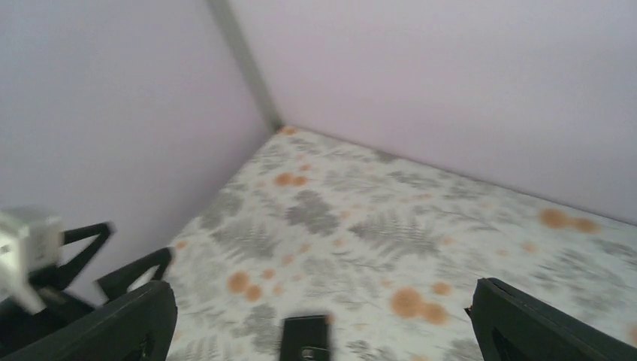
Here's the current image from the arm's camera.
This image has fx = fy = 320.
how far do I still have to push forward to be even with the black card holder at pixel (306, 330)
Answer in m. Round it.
0.26
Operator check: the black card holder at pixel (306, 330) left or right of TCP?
left
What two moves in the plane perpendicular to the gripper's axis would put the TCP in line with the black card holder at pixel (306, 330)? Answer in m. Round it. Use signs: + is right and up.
[-0.03, -0.32]
